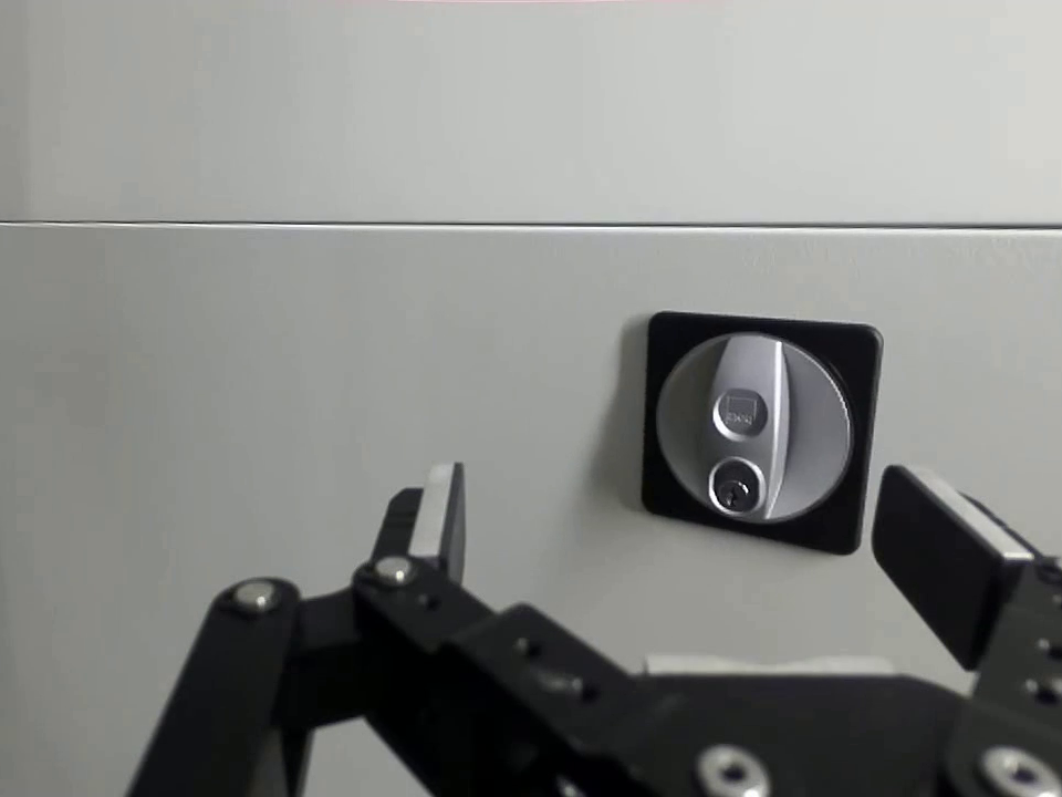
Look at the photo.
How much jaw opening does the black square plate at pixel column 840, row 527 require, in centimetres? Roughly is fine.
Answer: 9
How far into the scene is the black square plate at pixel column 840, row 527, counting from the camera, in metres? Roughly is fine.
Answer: 0.29
